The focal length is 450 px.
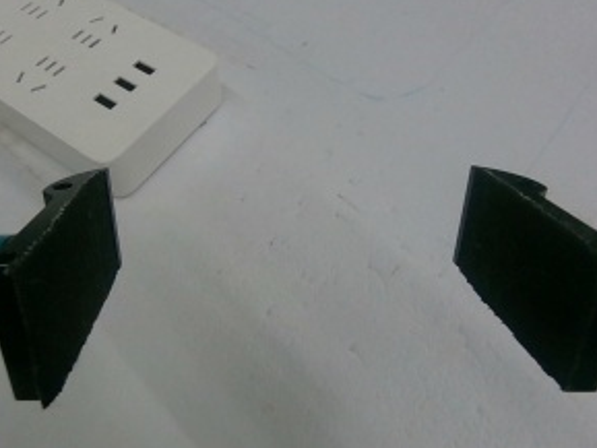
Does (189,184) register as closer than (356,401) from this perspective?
No

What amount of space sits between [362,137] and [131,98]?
0.121 m

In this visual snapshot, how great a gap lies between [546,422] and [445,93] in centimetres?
17.3

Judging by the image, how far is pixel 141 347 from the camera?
0.595 feet

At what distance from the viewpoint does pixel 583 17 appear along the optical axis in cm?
31.1

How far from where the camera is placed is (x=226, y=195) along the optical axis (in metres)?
0.221

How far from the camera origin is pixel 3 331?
0.223ft

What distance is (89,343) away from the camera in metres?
0.180

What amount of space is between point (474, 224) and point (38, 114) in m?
0.194

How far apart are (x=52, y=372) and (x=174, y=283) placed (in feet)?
0.397

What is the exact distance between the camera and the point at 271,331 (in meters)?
0.190

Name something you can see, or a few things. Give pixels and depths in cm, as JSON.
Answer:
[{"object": "power strip", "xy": [36, 58], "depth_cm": 21.7}]

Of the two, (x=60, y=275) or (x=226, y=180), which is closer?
(x=60, y=275)

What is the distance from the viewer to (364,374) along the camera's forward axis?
0.609ft

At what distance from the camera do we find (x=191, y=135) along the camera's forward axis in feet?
0.777

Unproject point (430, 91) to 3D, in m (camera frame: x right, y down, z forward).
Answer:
(0.075, -0.076, 0.267)

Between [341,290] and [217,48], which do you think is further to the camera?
[217,48]

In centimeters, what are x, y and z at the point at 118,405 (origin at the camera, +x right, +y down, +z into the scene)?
(-7.0, 7.1, 17.0)
